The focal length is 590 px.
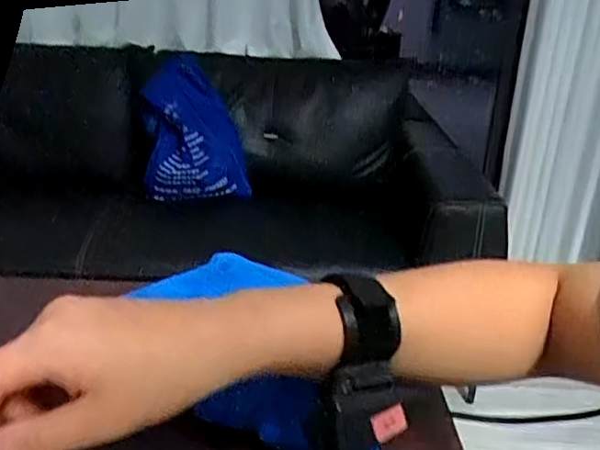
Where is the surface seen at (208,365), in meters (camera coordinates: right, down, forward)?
(-0.043, 0.065, 0.272)

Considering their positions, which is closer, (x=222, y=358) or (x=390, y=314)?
(x=222, y=358)

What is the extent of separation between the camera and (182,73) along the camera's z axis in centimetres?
160.2

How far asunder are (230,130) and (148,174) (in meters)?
0.265

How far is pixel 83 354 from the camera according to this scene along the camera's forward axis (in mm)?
260

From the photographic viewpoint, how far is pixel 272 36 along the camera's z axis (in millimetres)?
1755

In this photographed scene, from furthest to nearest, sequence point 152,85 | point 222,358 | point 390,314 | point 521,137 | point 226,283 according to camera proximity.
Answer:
point 521,137 > point 152,85 > point 226,283 > point 390,314 > point 222,358

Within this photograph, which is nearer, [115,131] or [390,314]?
[390,314]

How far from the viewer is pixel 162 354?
26.6 cm

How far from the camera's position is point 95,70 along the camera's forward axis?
156.8 cm

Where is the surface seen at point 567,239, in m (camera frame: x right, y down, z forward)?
(1.178, 0.063, 2.589)

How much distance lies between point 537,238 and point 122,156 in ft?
6.077

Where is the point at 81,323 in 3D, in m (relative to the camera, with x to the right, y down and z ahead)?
(-0.099, 0.045, 0.266)

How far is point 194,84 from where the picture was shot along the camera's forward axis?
161.5 cm

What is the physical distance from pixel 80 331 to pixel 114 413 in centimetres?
3.9

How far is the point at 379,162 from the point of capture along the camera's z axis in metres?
1.900

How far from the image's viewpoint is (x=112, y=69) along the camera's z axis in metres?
1.571

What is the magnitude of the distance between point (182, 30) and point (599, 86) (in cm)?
145.6

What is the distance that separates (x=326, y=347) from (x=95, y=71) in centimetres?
146.9

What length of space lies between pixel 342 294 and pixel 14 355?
0.162 metres

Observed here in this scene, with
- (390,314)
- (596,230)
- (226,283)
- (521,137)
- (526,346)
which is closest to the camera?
(390,314)

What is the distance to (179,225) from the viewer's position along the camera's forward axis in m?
1.785

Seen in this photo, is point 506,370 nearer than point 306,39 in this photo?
Yes
